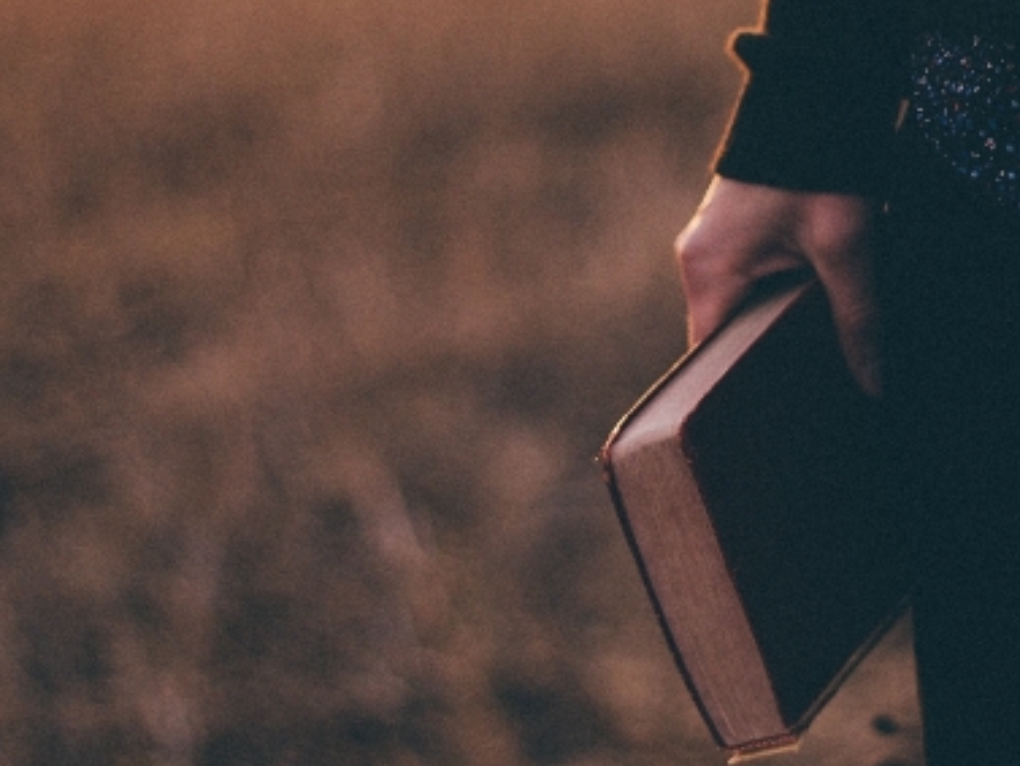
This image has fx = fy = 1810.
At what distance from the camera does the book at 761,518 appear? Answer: 82.5 cm
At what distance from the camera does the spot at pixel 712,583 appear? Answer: 81.0 cm
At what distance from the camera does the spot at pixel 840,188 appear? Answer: 82.5 cm
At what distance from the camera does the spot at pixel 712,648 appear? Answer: 83.0 cm
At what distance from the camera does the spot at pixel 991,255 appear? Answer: 72.7 cm
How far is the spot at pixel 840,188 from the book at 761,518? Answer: 15.5 cm
